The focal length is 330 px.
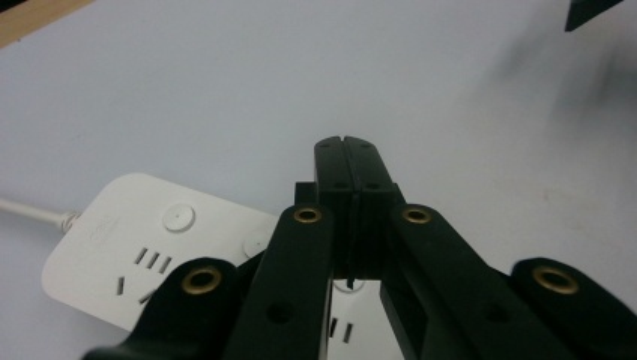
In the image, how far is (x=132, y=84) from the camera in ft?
0.841

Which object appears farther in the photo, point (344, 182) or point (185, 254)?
point (185, 254)

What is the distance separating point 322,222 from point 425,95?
0.209 meters

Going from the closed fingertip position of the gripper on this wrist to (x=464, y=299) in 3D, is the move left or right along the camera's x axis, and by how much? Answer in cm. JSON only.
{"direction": "right", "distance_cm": 1.9}

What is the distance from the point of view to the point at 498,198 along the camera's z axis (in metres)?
0.200

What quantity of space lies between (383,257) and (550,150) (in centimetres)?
20.2

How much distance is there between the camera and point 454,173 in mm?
210

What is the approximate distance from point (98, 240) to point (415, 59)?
0.841ft

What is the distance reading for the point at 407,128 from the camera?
23.1 centimetres

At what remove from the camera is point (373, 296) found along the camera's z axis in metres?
0.141

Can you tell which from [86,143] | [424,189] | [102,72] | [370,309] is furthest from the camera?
[102,72]

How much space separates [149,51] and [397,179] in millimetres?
236

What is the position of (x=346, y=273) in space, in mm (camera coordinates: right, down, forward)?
(7, 25, 88)

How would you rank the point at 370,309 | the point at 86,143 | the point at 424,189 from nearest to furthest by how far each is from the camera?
the point at 370,309
the point at 424,189
the point at 86,143

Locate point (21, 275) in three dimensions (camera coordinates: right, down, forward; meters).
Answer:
(-0.160, 0.051, 0.174)

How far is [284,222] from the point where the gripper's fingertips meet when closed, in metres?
0.040

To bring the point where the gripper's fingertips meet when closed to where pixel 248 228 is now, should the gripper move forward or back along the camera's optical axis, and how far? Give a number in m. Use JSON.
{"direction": "forward", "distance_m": 0.050}

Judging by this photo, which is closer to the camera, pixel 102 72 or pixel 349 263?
pixel 349 263

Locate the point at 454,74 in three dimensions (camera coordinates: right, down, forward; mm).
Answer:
(110, -86, 263)

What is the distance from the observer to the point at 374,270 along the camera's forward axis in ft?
0.285

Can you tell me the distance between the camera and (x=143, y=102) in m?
0.245

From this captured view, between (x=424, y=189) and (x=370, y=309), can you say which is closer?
(x=370, y=309)

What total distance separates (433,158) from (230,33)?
210 mm

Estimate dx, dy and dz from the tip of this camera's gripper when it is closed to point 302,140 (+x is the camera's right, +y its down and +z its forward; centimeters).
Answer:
(-1.6, -2.3, 11.8)

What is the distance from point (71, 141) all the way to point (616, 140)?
1.244 ft

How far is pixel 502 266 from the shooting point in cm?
17.7

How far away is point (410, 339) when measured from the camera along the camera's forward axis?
0.219ft
